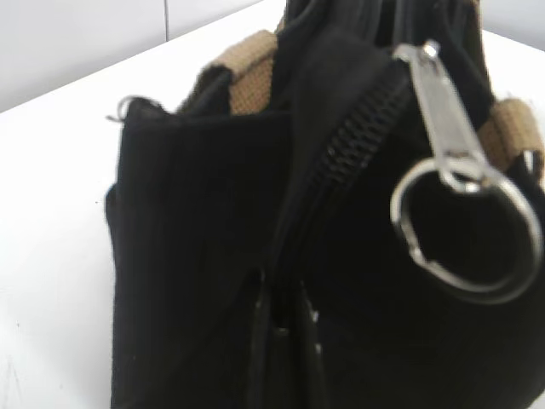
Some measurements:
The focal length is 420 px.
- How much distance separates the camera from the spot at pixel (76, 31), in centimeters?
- roughly 44 cm
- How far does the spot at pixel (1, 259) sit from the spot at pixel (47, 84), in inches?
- roughly 10 in
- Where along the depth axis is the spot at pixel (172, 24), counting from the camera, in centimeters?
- roughly 53 cm
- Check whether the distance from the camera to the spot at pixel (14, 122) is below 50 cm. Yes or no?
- yes
